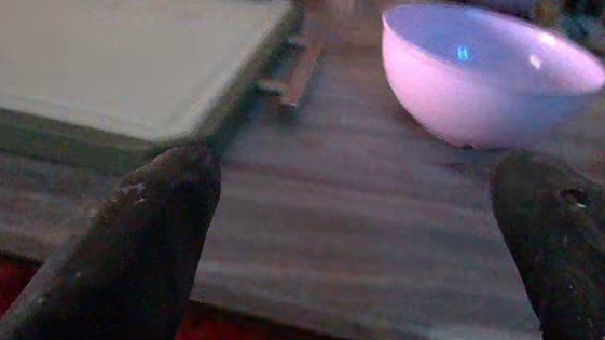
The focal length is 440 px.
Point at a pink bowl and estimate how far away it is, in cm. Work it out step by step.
Pixel: (487, 80)
Edge pixels: (385, 67), (598, 92)
Span in pixels = sqrt((598 - 385)**2 + (92 - 67)**2) = 214 px
Real span ~ 11.6 cm
Depth = focal length * real span / span in pixels = 440 * 11.6 / 214 = 23.9 cm
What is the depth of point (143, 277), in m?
0.064
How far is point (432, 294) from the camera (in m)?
0.193
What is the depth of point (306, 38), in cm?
39.9
